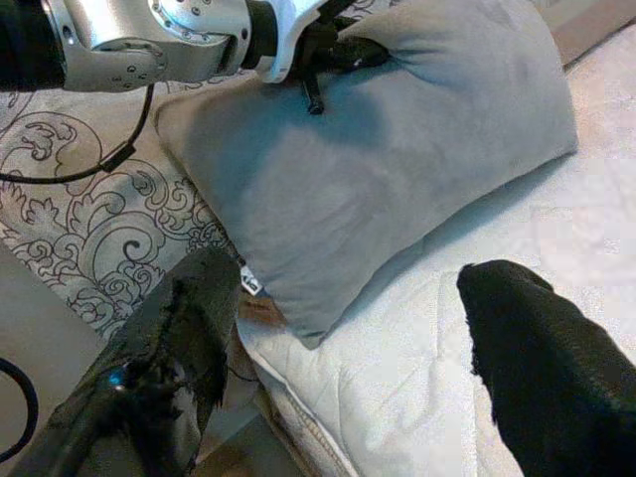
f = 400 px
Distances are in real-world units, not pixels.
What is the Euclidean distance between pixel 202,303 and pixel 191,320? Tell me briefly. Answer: Just about 0.006 metres.
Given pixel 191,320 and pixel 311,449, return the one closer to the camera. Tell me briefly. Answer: Pixel 191,320 sits closer.
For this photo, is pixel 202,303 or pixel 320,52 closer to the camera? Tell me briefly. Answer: I'd say pixel 202,303.
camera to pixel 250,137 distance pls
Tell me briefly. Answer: Around 0.349 metres.
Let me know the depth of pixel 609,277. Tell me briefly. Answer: Roughly 0.359 metres.
